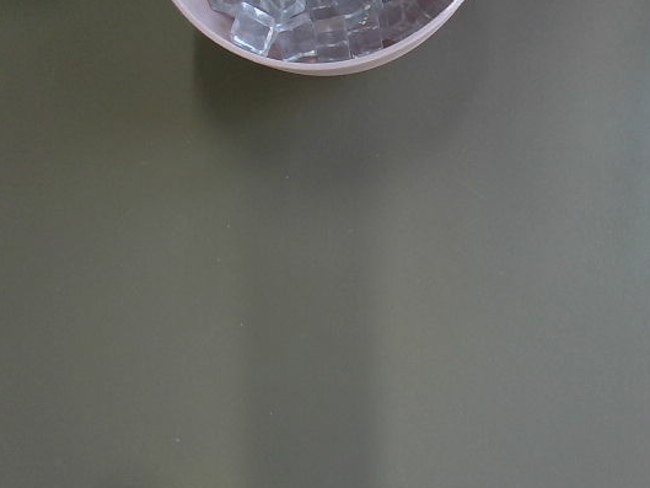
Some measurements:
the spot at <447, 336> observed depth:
37.6 centimeters.
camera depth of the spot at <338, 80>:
38.8 centimeters.
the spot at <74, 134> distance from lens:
42.0 centimeters.
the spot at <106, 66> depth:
41.6 centimeters.
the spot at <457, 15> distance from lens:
37.4 centimeters.
